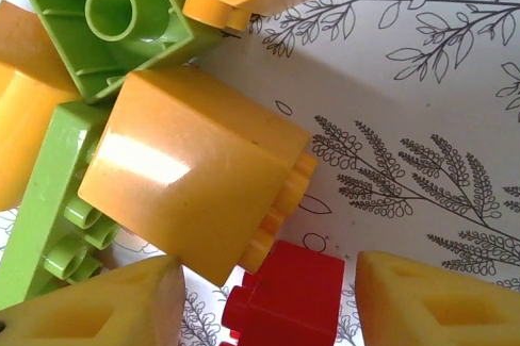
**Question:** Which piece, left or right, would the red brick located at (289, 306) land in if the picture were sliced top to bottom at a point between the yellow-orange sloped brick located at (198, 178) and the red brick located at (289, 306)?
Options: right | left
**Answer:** right

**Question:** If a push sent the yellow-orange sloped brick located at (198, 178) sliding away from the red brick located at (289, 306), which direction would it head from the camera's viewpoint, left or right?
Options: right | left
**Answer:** left

